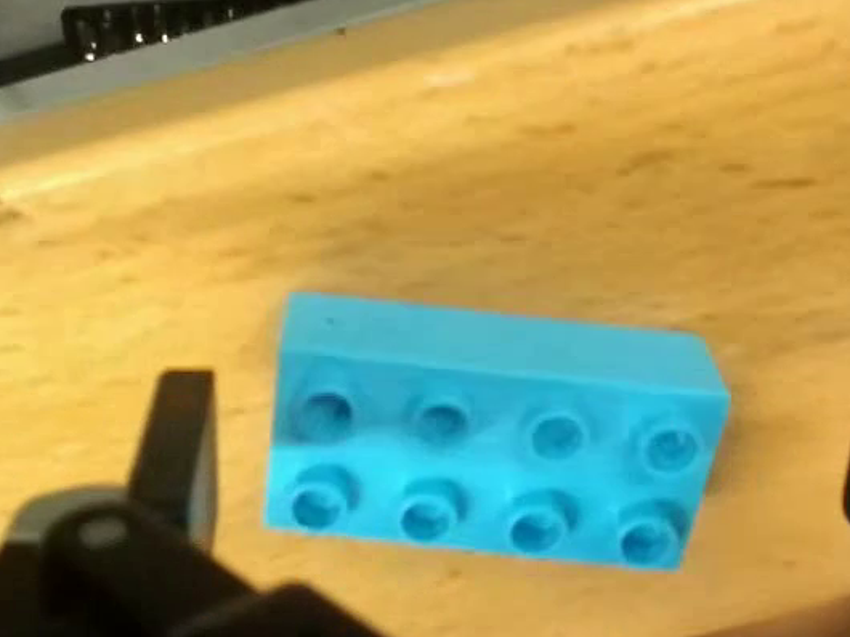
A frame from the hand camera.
(1) longest dimension the blue brick
(Unit: metres)
Solution: 0.065 m
(2) Edge to edge, how wide is the blue brick? (Unit: metres)
Solution: 0.037 m
